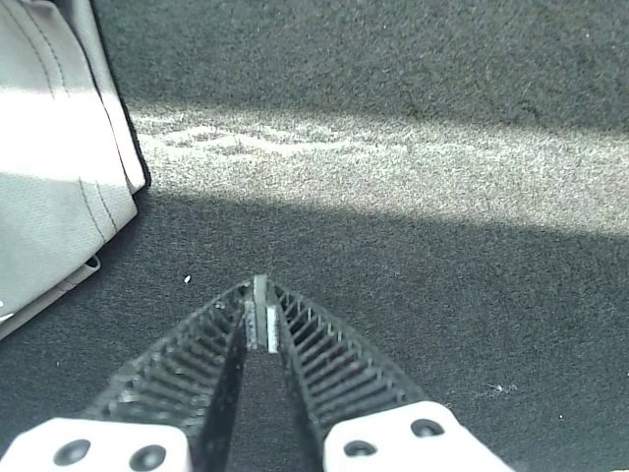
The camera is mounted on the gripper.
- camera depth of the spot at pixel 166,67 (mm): 176
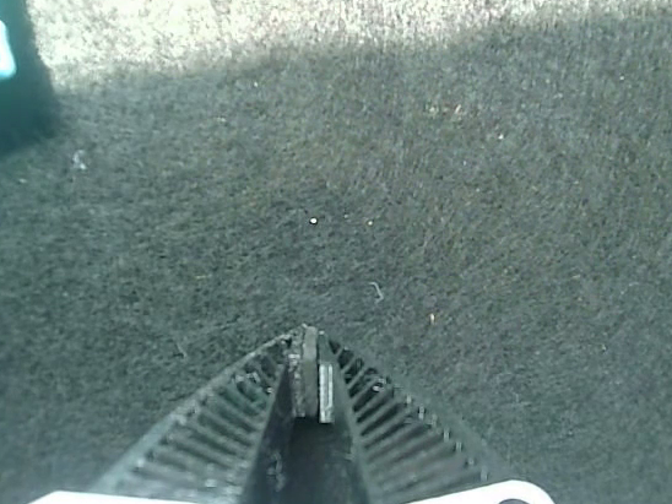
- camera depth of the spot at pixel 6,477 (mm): 128
